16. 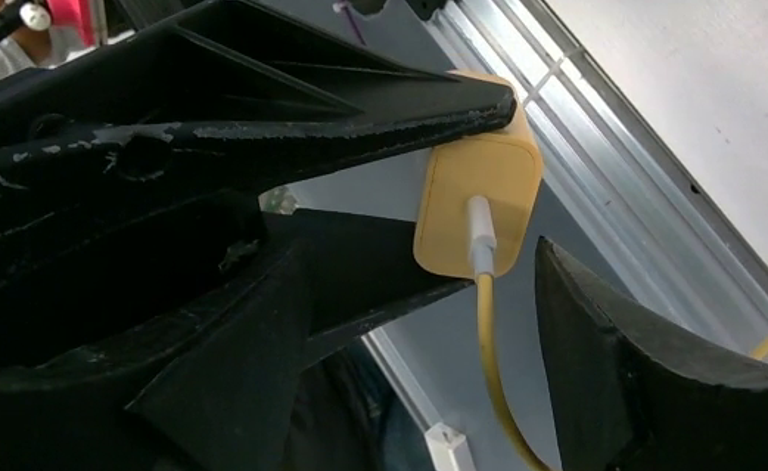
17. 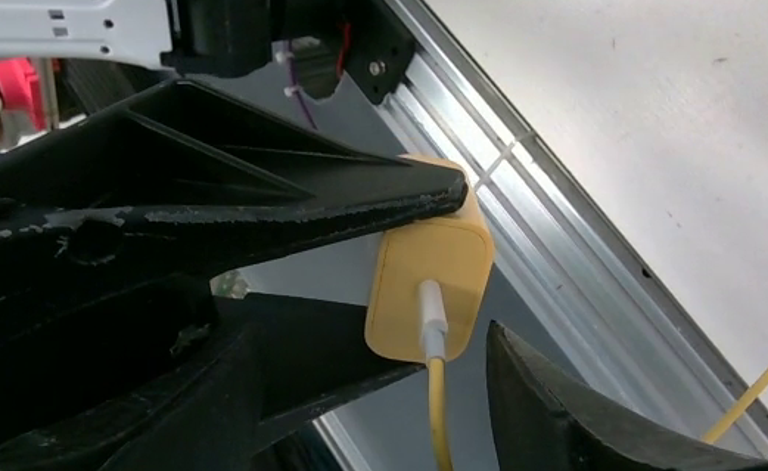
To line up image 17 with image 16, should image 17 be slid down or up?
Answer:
up
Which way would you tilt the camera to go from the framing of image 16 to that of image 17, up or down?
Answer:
up
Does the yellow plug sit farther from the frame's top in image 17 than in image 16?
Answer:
yes
